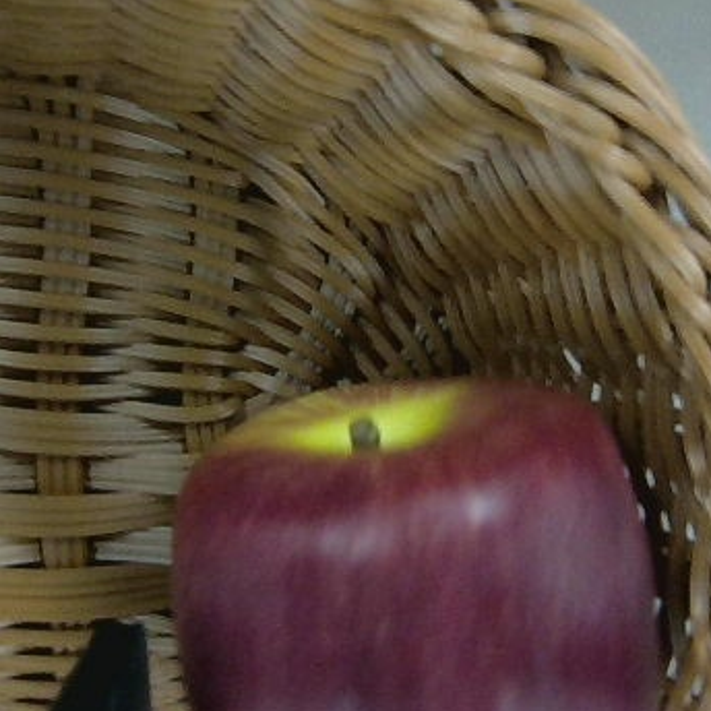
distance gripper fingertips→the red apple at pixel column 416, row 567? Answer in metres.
0.031 metres in a straight line.
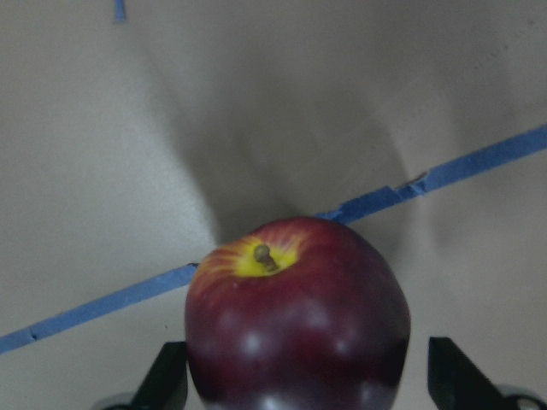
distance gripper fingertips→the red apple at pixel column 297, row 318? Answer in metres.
0.053 metres in a straight line.
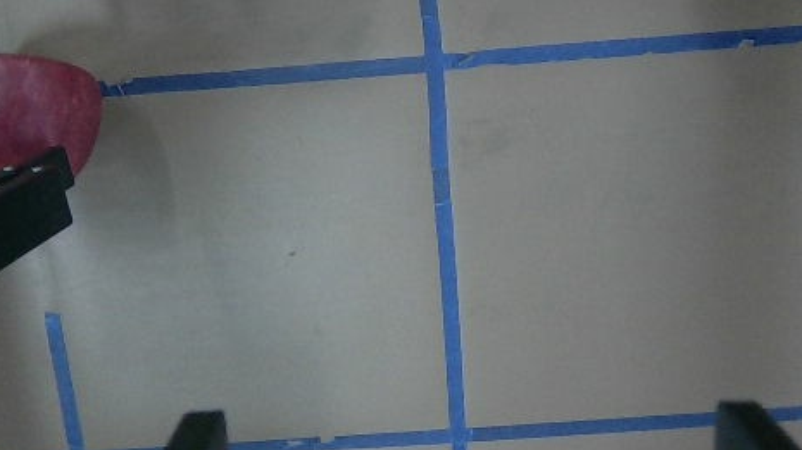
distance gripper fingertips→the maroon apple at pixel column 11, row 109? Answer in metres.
0.328 metres in a straight line.
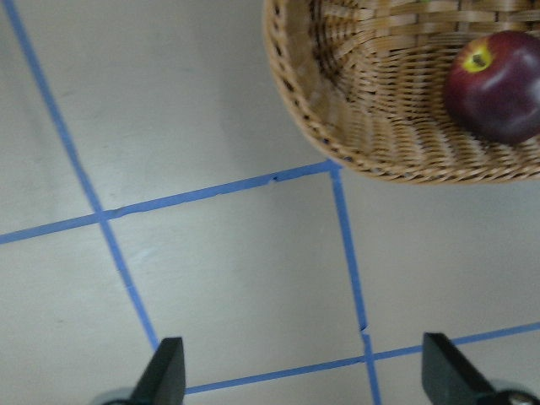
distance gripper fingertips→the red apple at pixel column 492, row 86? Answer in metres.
0.248 metres in a straight line.
